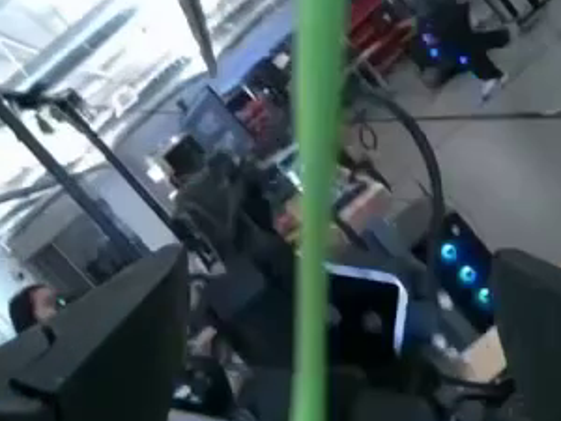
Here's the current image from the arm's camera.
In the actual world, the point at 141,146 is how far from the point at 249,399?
4.61m
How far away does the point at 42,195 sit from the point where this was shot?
4.63m
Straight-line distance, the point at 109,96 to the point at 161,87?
0.41m
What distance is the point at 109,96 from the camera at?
4.68m
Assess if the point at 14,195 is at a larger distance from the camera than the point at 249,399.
yes
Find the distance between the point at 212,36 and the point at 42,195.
1.77m
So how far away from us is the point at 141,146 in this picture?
4.70m
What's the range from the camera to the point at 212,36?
4.58m
